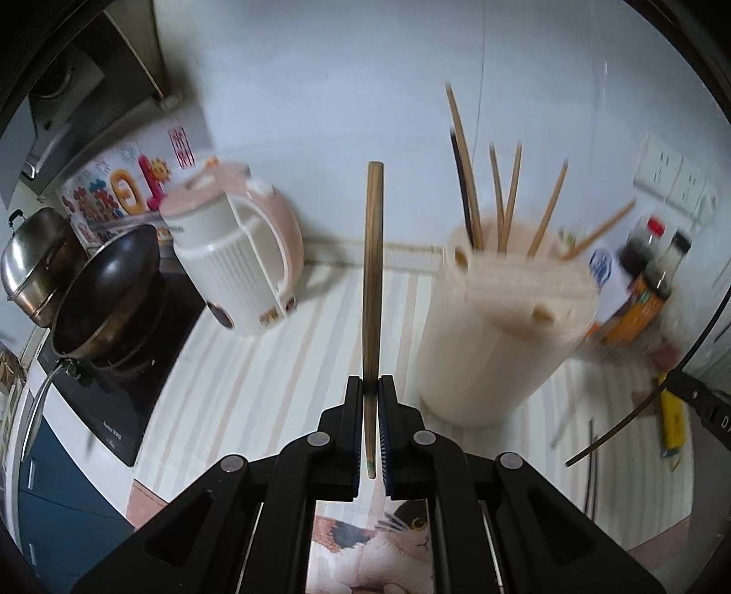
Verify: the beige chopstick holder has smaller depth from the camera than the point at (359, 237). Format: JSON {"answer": true}
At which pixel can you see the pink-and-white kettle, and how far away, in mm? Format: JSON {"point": [238, 256], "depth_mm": 311}
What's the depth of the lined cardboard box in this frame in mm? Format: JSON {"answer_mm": null}
